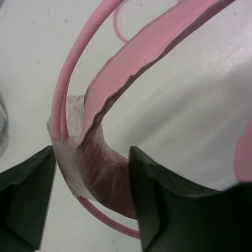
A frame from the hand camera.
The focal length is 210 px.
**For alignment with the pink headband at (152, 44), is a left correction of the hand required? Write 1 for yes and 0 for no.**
0

